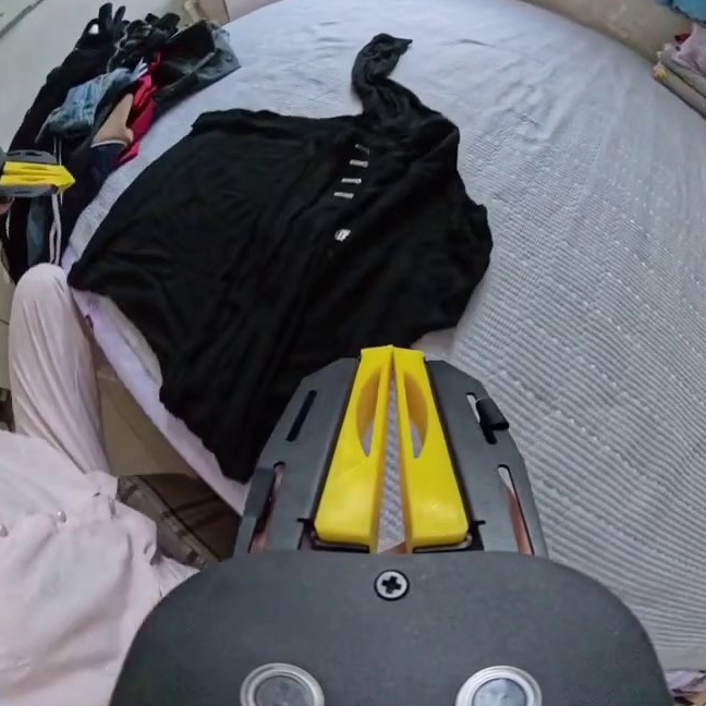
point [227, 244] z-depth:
36.3 centimeters.
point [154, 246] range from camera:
38.9 centimeters.
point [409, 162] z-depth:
36.2 centimeters.
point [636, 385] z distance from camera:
26.3 centimeters.
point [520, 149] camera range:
37.7 centimeters.
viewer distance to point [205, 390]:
31.1 centimeters.
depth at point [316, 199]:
35.3 centimeters.
